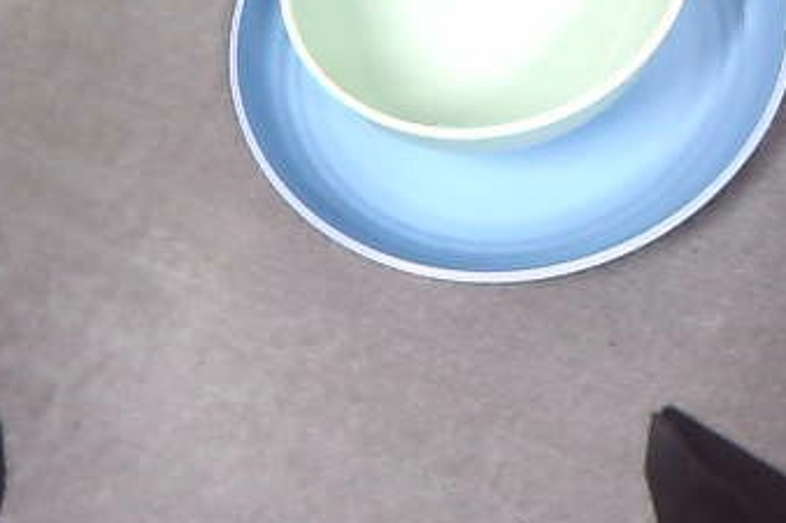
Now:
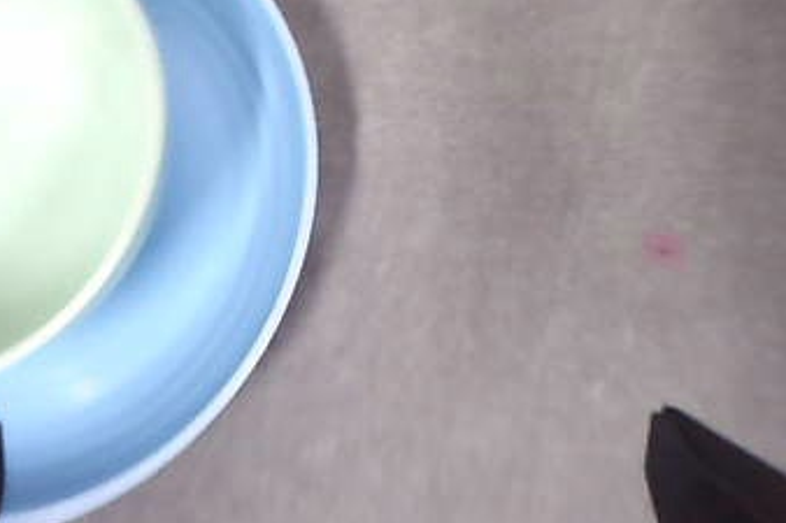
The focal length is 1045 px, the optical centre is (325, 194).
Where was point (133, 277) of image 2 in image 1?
[581, 138]
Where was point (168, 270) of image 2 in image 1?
[613, 141]
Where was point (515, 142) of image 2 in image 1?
out of view
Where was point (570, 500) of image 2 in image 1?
out of view
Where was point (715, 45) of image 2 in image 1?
out of view
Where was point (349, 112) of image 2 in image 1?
out of view
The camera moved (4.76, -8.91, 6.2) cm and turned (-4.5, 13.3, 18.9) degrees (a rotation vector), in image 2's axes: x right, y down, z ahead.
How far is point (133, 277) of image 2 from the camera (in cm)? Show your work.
Match in image 1: (581, 138)
Lens distortion: small
Without the rotation = (581, 138) rotated by (4.5, -13.3, -18.9) degrees = (294, 19)
Shift in y = 19 - 277 = -258 px
Pixels from centre = 19 - 194 = -175 px
Depth = (focal length · move down - pixels from centre · move ahead) / shift = (1045 · (-8.91) - (-175) · 6.2) / (-258) = (-9310.95 - (-1085)) / (-258) = -8225.95 / (-258) = 31.9 cm
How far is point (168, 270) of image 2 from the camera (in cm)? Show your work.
Match in image 1: (613, 141)
Lens distortion: small
Without the rotation = (613, 141) rotated by (4.5, -13.3, -18.9) degrees = (324, 13)
Shift in y = 13 - 270 = -257 px
Pixels from centre = 13 - 194 = -181 px
Depth = (focal length · move down - pixels from centre · move ahead) / shift = (1045 · (-8.91) - (-181) · 6.2) / (-257) = (-9310.95 - (-1122.2)) / (-257) = -8188.75 / (-257) = 31.9 cm
